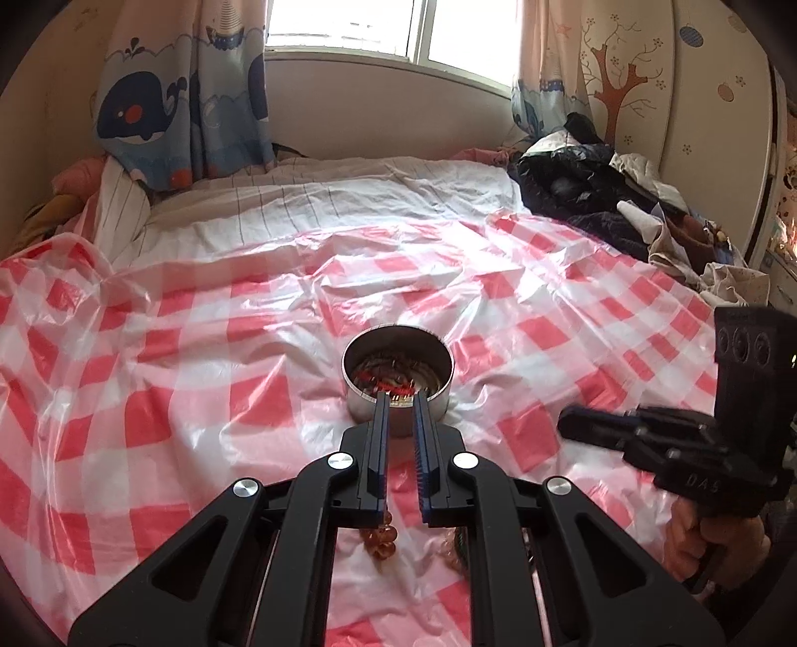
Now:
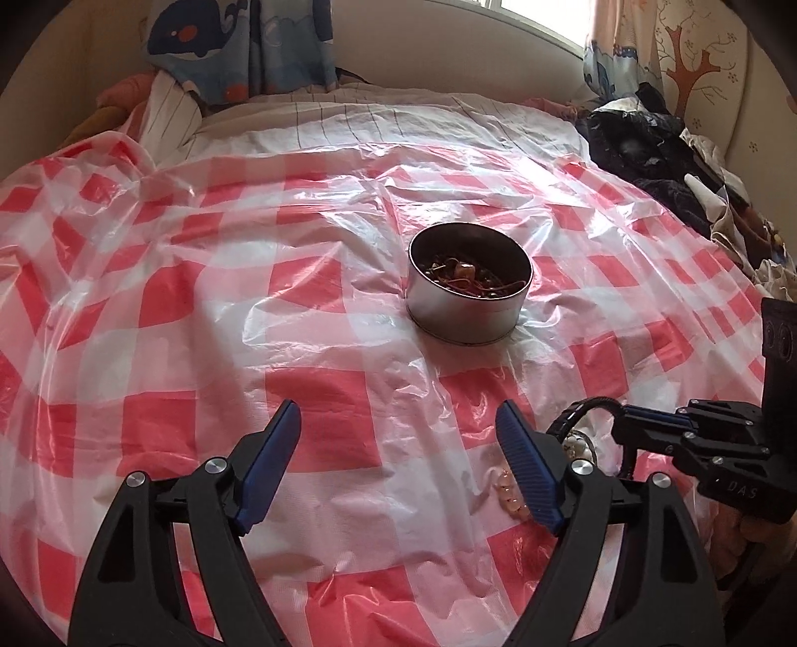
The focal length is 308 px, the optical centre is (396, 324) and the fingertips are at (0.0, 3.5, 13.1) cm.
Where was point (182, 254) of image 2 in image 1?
[150, 376]
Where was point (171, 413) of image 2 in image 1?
[172, 522]
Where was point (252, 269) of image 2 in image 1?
[213, 392]
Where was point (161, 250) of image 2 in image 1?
[131, 370]
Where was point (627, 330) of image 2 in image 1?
[555, 394]
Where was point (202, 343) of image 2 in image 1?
[185, 464]
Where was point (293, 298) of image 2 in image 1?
[251, 419]
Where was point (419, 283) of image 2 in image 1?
[352, 394]
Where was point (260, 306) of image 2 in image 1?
[226, 431]
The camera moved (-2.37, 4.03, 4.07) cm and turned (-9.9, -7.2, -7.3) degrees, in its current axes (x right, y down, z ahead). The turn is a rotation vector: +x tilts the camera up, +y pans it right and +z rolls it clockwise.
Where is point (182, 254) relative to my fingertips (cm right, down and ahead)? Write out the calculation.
Same point in image 1: (150, 376)
Lens distortion: too large to triangulate
Depth ≈ 20.9 cm
Right of the camera ≈ -18.1 cm
Down from the camera ≈ -6.0 cm
Offset = (right, down, depth) - fingertips = (-18.1, -6.0, 20.9) - (0.0, 3.5, 13.1) = (-18.1, -9.5, 7.8) cm
Between the fingers? no
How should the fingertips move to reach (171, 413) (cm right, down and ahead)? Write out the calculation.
Same point in image 1: (172, 522)
Lens distortion: too large to triangulate
Depth ≈ 13.8 cm
Right of the camera ≈ -13.1 cm
Down from the camera ≈ 5.2 cm
Offset = (right, down, depth) - fingertips = (-13.1, 5.2, 13.8) - (0.0, 3.5, 13.1) = (-13.1, 1.7, 0.7) cm
Between the fingers? no
